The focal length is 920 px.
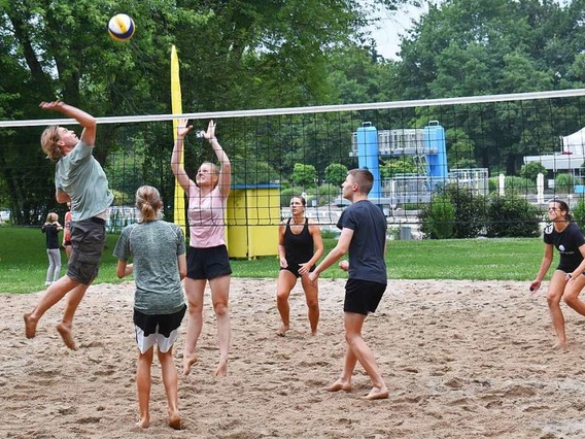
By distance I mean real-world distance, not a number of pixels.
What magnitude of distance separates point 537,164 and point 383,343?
10529 mm

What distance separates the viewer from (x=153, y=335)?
603 cm

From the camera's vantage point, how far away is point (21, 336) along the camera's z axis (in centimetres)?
994

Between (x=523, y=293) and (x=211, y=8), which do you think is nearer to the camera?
(x=523, y=293)

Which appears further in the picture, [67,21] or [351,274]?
[67,21]

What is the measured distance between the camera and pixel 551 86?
2450 inches

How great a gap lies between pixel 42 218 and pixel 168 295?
63.1 feet

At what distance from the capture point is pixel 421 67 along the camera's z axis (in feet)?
229

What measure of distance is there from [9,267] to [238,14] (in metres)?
9.40

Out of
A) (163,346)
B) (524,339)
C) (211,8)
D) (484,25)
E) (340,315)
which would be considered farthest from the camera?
(484,25)

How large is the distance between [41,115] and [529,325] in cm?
1513

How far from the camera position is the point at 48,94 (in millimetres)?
22107

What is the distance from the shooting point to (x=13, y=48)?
2100cm

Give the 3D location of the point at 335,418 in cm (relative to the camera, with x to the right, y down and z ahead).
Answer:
(29, 136, 629)

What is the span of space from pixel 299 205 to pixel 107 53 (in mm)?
11706

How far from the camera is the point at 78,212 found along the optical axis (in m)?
7.18

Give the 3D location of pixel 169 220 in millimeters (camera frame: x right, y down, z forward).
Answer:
(-2886, 12, 21663)

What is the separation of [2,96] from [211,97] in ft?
16.6

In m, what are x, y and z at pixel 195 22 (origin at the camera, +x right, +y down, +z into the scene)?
(-2.21, -4.48, 20.97)

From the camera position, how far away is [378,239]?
694cm

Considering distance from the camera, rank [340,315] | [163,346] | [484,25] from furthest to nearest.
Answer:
1. [484,25]
2. [340,315]
3. [163,346]

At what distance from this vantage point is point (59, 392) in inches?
287

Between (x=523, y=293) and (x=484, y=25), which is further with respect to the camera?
(x=484, y=25)
